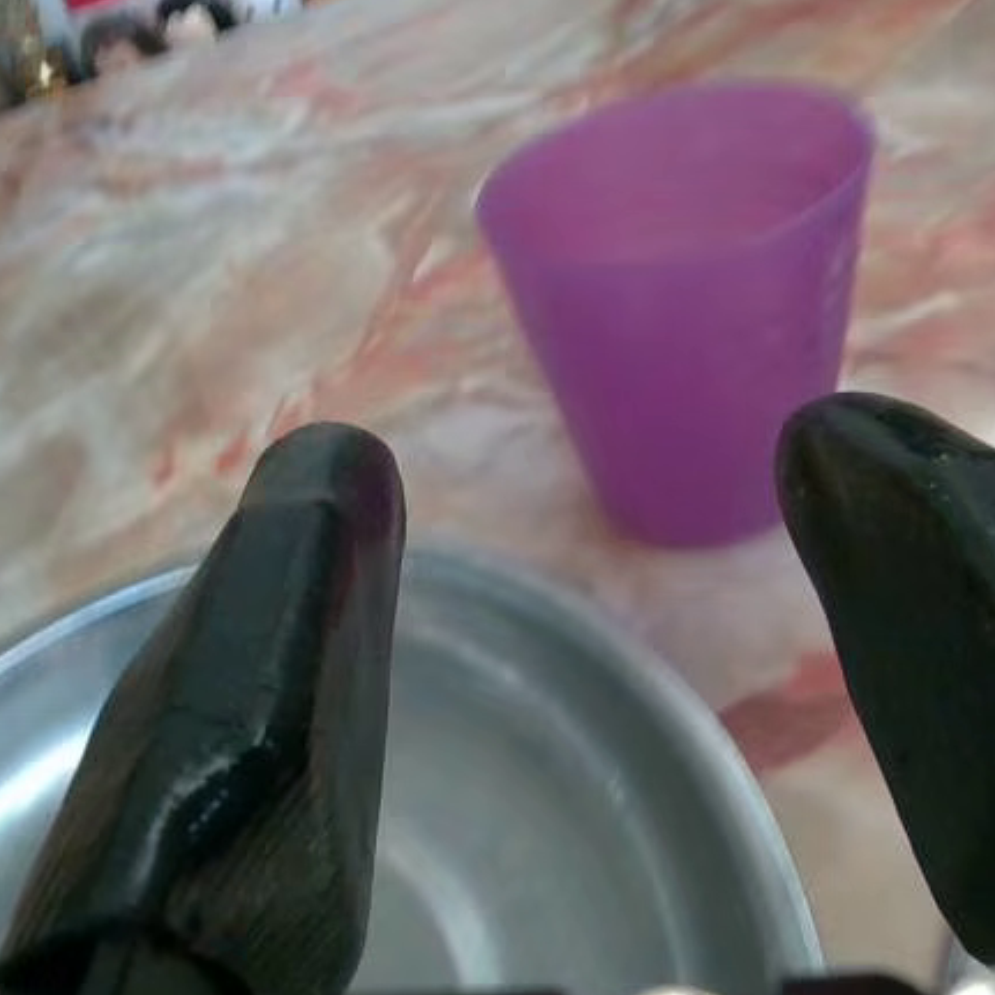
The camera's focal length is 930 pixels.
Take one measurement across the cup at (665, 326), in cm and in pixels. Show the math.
Real span ≈ 5.9 cm
Edges: (546, 376), (859, 246)
Apparent span = sqrt((859 - 546)^2 + (376 - 246)^2) = 339 px
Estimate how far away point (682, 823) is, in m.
0.14
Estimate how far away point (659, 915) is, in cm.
13.4
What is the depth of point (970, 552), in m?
0.07
